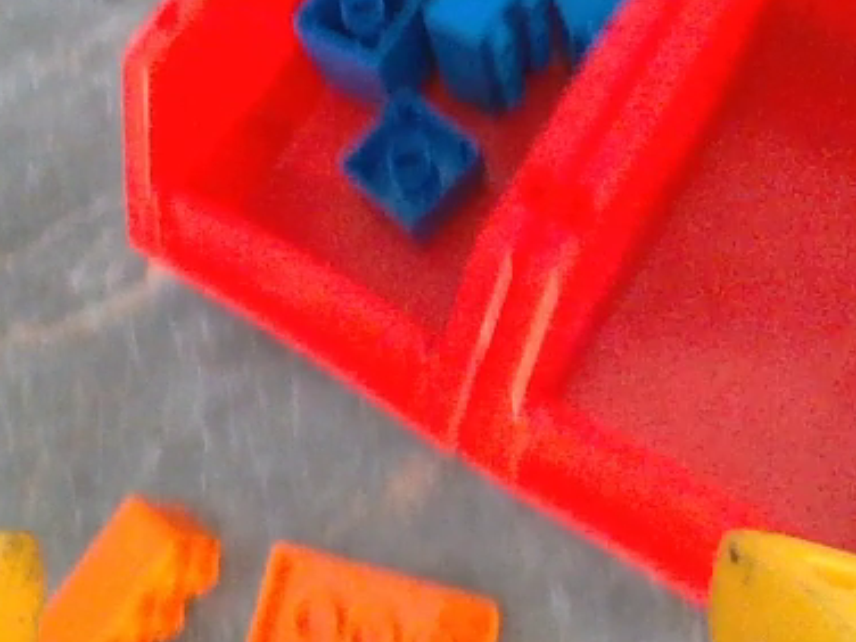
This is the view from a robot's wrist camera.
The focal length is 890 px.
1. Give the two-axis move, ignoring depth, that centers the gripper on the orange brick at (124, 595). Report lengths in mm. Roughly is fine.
Left 67 mm and down 115 mm.
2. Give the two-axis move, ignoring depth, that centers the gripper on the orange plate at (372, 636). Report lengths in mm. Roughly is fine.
Left 1 mm and down 126 mm.
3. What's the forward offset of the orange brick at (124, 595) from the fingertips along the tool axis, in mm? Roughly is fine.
102 mm.
